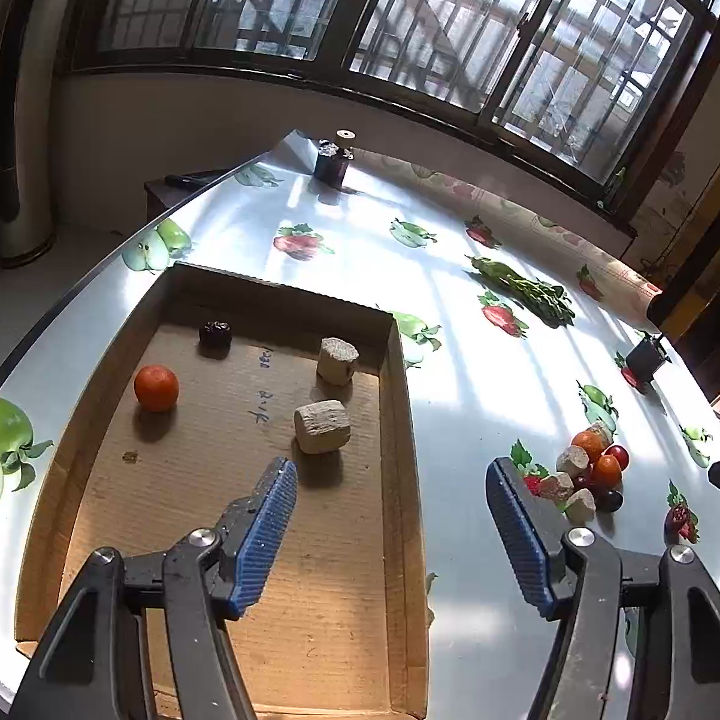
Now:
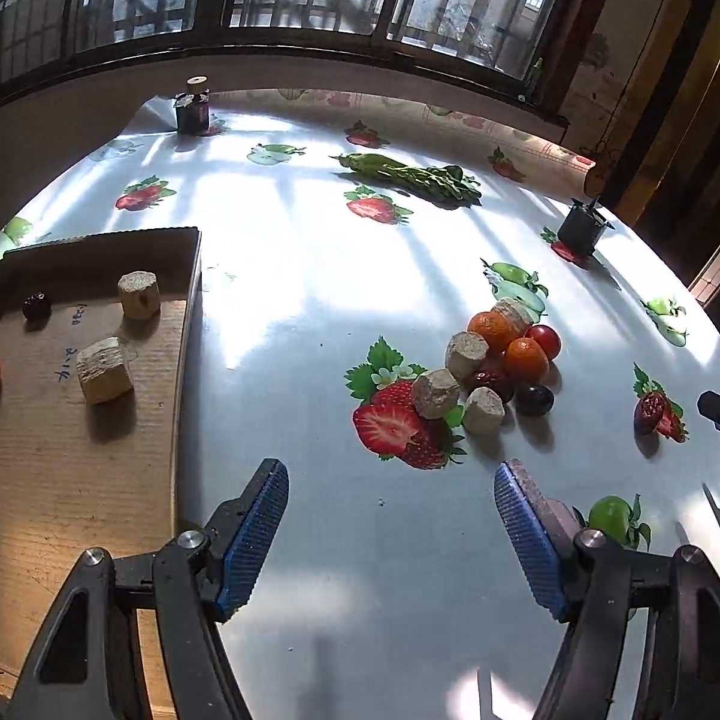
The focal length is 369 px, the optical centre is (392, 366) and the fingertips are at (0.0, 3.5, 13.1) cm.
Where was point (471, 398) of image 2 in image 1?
[577, 495]
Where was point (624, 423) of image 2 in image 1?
[658, 525]
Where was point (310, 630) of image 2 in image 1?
[473, 644]
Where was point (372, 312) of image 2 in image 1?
[509, 418]
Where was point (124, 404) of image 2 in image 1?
[334, 459]
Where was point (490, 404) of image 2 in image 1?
[589, 501]
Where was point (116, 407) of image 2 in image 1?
[326, 460]
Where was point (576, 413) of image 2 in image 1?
[630, 513]
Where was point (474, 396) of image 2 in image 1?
[579, 494]
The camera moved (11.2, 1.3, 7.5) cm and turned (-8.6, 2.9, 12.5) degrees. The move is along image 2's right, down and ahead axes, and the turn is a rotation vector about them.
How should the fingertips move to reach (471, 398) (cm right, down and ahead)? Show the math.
Match in image 1: (577, 495)
Lens distortion: too large to triangulate
Depth by eye ≈ 21.4 cm
Right of the camera = (x − centre x) × depth / focal length = (471 − 392) × 21.4 / 369 = 4.6 cm
Down from the camera = (y − centre y) × depth / focal length = (398 − 366) × 21.4 / 369 = 1.9 cm
From the fingertips = (right, down, depth) − fingertips = (4.6, 1.9, 21.4) − (0.0, 3.5, 13.1) = (4.6, -1.6, 8.3) cm
Between the fingers? no
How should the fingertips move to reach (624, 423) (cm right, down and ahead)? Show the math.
Match in image 1: (658, 525)
Lens distortion: too large to triangulate
Depth by eye ≈ 26.3 cm
Right of the camera ≈ 19.5 cm
Down from the camera ≈ 4.8 cm
From the fingertips = (right, down, depth) − fingertips = (19.5, 4.8, 26.3) − (0.0, 3.5, 13.1) = (19.5, 1.3, 13.2) cm
Between the fingers? no
